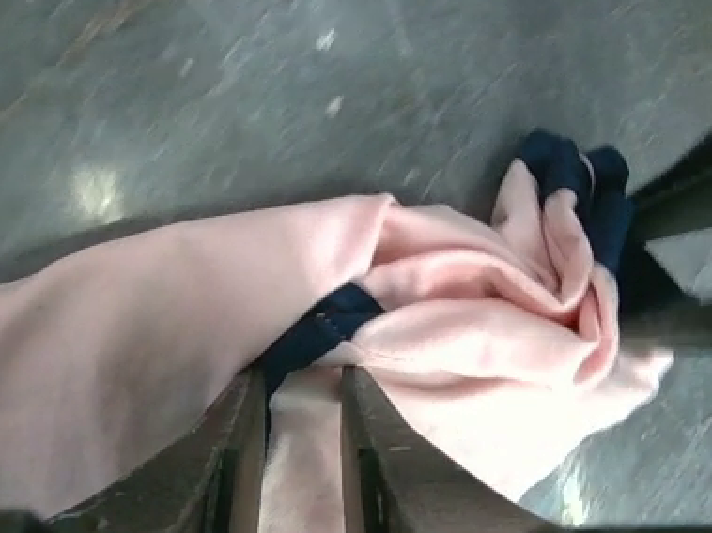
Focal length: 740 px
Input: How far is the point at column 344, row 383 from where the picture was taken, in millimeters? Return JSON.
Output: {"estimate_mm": 136}
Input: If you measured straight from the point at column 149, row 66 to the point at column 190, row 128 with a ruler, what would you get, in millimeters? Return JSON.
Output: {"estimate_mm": 13}
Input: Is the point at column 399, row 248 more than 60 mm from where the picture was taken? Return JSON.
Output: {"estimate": true}
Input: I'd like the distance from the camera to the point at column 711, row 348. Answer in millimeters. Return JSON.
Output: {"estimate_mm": 159}
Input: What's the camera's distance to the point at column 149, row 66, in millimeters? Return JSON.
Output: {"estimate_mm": 134}
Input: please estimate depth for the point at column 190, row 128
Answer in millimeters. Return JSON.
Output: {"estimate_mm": 140}
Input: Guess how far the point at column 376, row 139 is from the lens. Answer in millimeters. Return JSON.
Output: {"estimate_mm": 166}
